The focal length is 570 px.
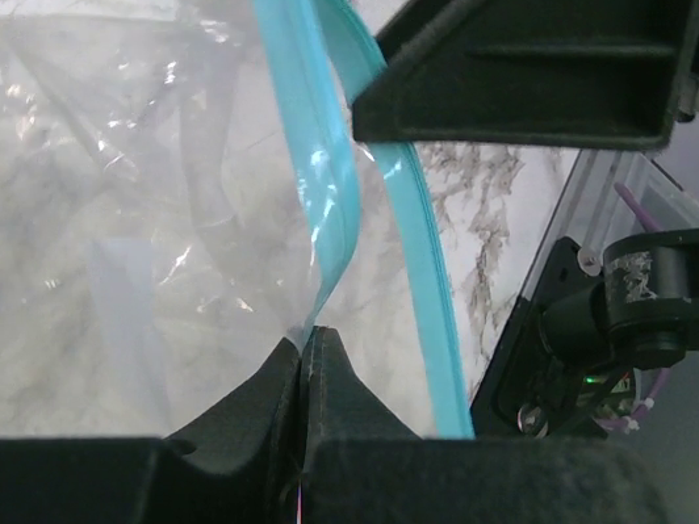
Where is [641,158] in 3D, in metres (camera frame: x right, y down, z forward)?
(0.338, -0.120, 0.665)

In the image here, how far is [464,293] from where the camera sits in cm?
47.4

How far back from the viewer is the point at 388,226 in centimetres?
45.9

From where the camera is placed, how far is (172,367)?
0.345 meters

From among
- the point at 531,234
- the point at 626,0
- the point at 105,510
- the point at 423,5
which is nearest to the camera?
the point at 105,510

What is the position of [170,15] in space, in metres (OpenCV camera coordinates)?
(-0.137, -0.189, 0.431)

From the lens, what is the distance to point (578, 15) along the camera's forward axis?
0.141 metres

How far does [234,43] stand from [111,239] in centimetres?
19.5

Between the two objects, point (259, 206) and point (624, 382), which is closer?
point (259, 206)

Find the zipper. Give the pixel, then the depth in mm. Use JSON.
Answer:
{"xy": [308, 143], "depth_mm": 123}

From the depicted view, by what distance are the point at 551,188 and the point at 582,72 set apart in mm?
450

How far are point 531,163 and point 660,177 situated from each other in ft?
0.671

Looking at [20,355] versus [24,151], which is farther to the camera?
[24,151]

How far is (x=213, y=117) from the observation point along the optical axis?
0.419 meters

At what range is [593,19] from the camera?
141 millimetres

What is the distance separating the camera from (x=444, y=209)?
495 millimetres

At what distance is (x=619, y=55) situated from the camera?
14.1 cm

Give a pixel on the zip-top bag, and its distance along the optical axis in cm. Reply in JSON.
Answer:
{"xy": [38, 250], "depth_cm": 33.2}

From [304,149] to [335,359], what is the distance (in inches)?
1.78
